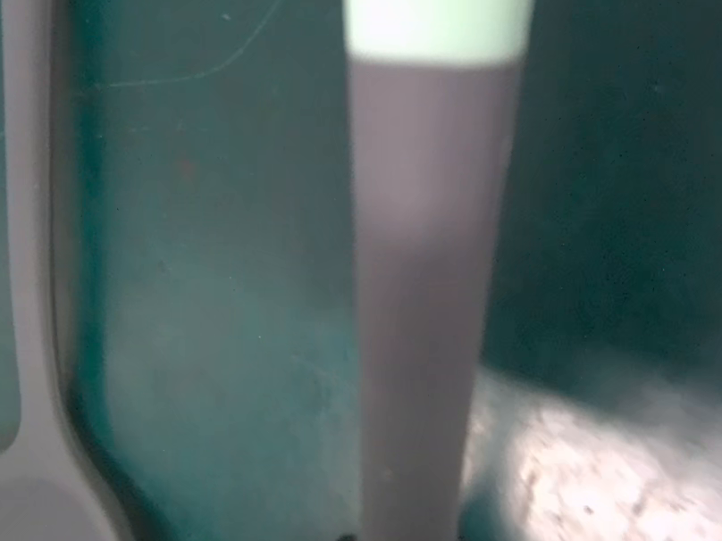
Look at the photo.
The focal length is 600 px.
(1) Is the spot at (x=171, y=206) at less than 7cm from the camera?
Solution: No.
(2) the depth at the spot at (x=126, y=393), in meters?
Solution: 0.162m.
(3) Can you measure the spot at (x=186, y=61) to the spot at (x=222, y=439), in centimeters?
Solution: 8.6cm.
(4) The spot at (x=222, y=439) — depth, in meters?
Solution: 0.155m.
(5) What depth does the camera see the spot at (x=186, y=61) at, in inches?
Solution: 5.3in.
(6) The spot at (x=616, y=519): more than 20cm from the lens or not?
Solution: No.
